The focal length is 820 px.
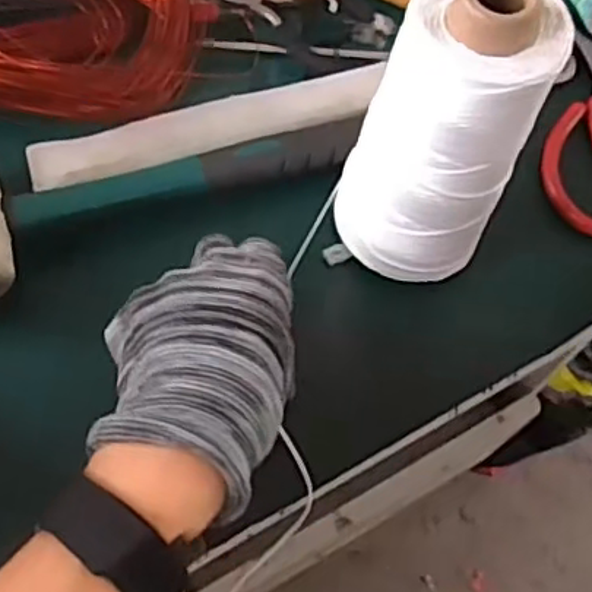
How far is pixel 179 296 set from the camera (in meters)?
0.339

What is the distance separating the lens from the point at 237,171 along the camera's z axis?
16.62 inches

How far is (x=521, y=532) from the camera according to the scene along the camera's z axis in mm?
1096

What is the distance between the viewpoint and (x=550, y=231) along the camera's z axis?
46.0 cm

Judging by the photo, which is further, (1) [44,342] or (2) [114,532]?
(1) [44,342]

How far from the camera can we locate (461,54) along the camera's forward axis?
0.298 meters

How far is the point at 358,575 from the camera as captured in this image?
1.060m

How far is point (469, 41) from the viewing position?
293 mm

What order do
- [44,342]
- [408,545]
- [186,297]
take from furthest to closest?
1. [408,545]
2. [44,342]
3. [186,297]

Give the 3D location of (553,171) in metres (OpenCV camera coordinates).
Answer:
(0.140, -0.069, 0.459)

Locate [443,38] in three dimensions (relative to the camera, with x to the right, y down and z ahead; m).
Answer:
(0.054, -0.094, 0.298)

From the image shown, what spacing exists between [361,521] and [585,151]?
1.341ft

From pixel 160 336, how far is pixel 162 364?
0.015m

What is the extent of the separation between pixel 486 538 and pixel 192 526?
88.6 cm

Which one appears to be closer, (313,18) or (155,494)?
(155,494)

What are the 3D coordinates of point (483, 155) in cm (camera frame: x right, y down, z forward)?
(7.5, -5.7, 33.5)

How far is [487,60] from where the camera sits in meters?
0.295

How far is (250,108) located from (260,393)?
183 mm

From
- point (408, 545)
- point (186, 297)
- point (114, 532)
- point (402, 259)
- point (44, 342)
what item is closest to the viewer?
point (114, 532)

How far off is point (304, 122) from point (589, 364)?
1.768 ft

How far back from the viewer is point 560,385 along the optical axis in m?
0.855

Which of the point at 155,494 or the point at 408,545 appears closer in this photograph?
the point at 155,494

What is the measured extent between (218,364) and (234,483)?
0.045 meters
